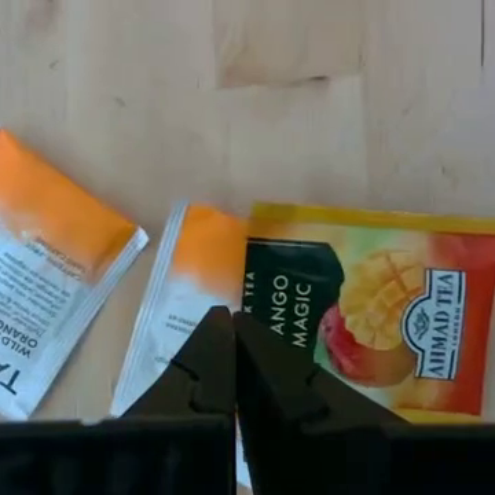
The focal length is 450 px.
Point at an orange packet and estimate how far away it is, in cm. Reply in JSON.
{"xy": [371, 282], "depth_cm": 13.4}
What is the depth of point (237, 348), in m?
0.086
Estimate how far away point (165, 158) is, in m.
0.144
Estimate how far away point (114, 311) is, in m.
0.150
